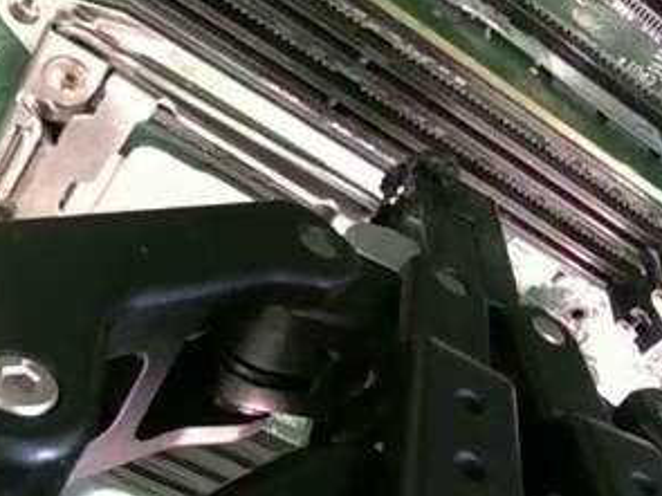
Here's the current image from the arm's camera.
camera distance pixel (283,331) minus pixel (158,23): -5.2 cm
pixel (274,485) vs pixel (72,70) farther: Pixel (72,70)
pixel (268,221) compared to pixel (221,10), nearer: Pixel (268,221)
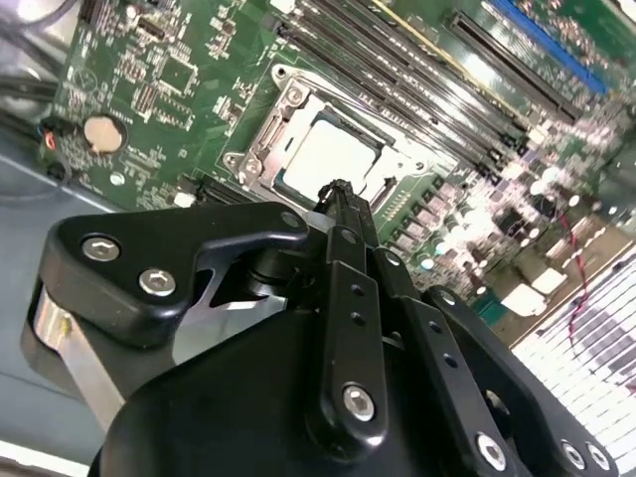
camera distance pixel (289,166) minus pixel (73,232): 15.0 cm
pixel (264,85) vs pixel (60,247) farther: Pixel (264,85)
